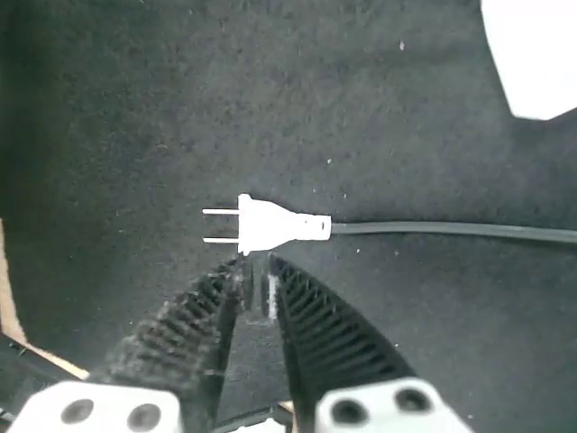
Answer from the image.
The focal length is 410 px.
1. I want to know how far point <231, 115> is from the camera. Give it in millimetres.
Around 163 millimetres
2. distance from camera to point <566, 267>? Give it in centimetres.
Around 17.7 centimetres
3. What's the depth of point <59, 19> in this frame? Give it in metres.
Around 0.154 metres
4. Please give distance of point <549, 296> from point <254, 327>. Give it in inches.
Around 5.2 inches
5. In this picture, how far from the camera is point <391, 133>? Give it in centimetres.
Around 16.3 centimetres
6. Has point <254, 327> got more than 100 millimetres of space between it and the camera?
Yes
